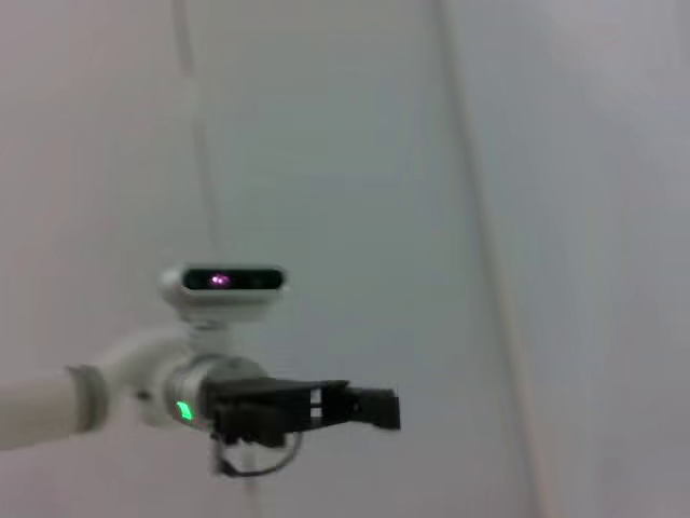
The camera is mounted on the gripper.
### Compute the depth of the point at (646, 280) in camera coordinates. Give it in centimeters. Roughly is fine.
68 centimeters

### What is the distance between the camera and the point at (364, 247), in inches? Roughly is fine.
36 inches

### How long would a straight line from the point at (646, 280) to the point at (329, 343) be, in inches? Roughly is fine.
16 inches

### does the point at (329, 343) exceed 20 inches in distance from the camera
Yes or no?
yes

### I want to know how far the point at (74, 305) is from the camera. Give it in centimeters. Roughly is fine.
79 centimeters

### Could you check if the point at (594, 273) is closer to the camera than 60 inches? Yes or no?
yes

